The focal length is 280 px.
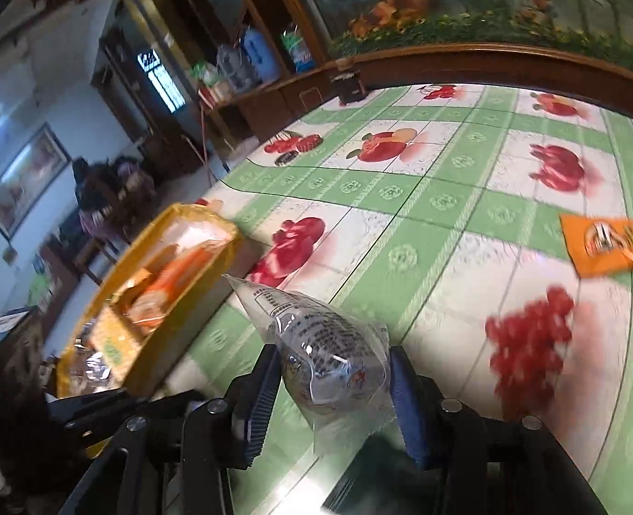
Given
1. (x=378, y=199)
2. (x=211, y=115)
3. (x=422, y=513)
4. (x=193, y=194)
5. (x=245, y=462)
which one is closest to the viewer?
(x=245, y=462)

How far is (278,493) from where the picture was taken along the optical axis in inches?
4.70

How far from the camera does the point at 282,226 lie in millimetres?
287

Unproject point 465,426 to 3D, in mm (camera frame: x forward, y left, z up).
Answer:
(61, -41, -47)

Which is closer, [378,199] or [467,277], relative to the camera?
[467,277]

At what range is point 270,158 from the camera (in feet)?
1.436

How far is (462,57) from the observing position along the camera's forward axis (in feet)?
2.522

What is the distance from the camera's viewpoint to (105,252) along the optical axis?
252.3cm

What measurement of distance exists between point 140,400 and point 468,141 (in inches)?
15.32

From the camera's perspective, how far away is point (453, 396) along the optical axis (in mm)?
123

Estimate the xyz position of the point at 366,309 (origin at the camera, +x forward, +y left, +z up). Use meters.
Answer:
(0.183, -0.033, -0.034)

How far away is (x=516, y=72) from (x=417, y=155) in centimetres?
90.9

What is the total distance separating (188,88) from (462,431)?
245.3 cm

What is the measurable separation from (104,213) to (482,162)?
10.966 feet

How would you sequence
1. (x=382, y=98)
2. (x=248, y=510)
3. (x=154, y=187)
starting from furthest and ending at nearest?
(x=154, y=187)
(x=382, y=98)
(x=248, y=510)

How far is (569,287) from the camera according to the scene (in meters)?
0.125

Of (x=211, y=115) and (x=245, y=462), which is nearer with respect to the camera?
(x=245, y=462)

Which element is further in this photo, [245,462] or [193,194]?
[193,194]

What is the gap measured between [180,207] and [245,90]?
1.482 meters

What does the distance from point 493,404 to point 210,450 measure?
131mm

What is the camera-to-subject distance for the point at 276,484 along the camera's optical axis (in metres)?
0.124

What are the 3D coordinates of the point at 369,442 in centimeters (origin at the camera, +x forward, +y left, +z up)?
(12.4, -2.7, -9.6)

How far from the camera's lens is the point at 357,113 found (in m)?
0.438
